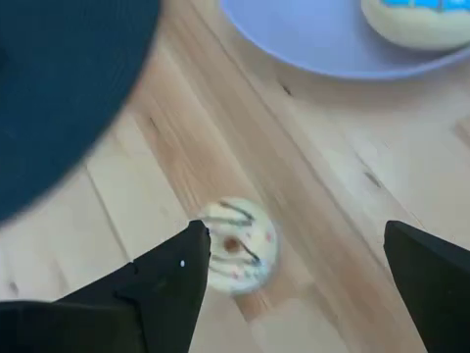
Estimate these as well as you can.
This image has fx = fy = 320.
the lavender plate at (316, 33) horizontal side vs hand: Right
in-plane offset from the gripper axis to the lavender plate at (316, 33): Right 1.9 centimetres and up 7.1 centimetres
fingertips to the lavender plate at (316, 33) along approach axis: 11.9 centimetres
